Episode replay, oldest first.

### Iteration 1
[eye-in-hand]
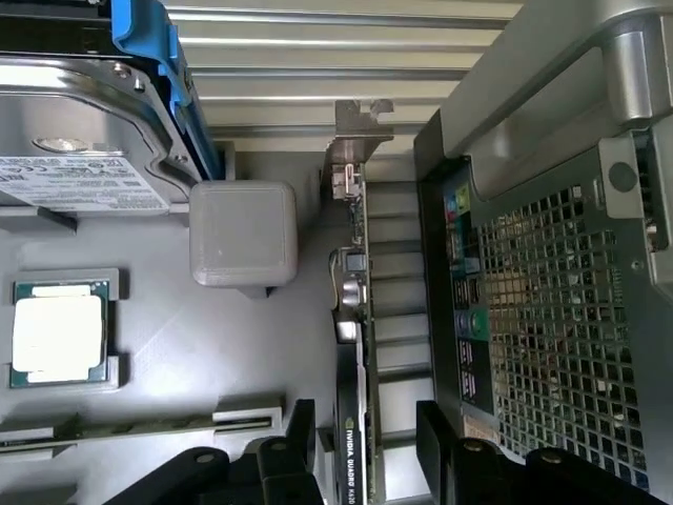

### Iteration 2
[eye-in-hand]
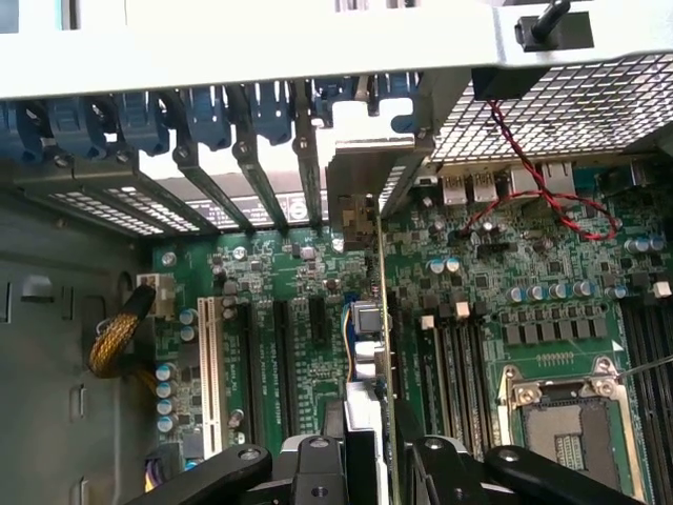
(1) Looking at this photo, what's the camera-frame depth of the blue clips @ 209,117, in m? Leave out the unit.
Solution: 0.127
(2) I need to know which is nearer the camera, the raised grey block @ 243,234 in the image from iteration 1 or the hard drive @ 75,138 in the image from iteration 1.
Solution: raised grey block
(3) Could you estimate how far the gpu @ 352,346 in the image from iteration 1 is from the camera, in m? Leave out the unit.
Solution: 0.169
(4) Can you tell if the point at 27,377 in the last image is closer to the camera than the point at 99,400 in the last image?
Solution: Yes
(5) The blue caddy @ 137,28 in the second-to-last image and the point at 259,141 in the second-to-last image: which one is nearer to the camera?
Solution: blue caddy @ 137,28 in the second-to-last image
